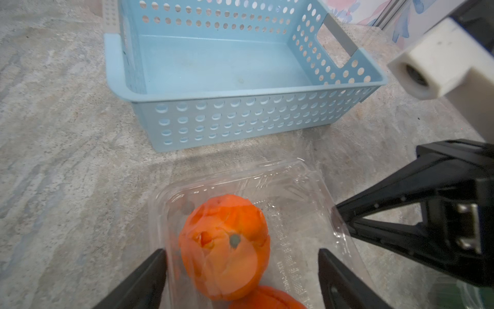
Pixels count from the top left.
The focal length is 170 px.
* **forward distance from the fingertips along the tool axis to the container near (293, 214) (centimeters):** 9
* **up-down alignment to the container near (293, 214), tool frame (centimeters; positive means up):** -6
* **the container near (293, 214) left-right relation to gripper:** right
